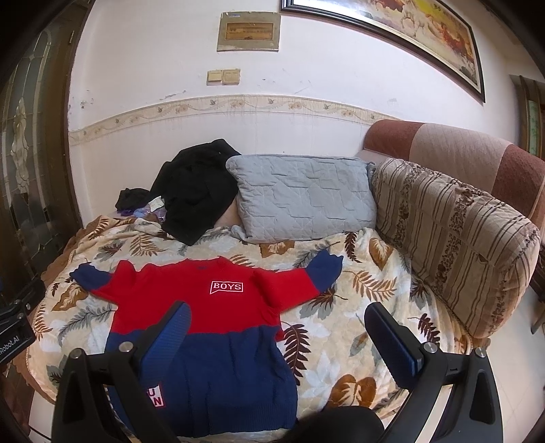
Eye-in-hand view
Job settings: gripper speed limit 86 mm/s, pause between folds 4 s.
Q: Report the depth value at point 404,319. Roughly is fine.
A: Around 42 cm.
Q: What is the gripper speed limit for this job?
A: The gripper speed limit is 86 mm/s.
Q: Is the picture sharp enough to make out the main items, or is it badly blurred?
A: It is sharp enough to make out the main items clearly.
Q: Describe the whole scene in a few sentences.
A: A red and navy long-sleeved top is spread out on a leaf-patterned cover, with a pale quilted pillow and a dark bundle of cloth behind it. Striped upholstery stands on the right, and framed pictures hang on the white wall. Dark gripper parts reach in from both lower sides.
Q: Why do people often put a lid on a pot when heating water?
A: A lid traps heat, so the water boils sooner.
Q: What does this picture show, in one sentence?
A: It shows a red and navy top laid out on a leaf-patterned surface in a room, with black grippers in the foreground.
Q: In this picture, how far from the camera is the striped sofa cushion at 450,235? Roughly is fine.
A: 45 cm from the camera.
